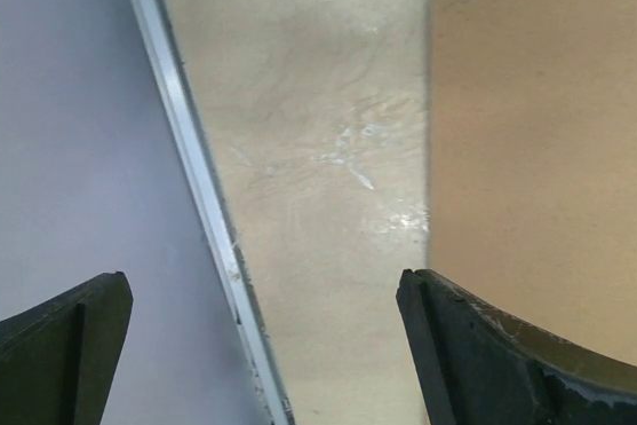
1. Is the plain brown backing board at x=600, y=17 located at the right of the gripper, in this picture? Write 1 for yes and 0 for no.
1
2. Would the gripper still be short of the plain brown backing board after advancing 300mm in the direction it points? Write 1 for yes and 0 for no.
0
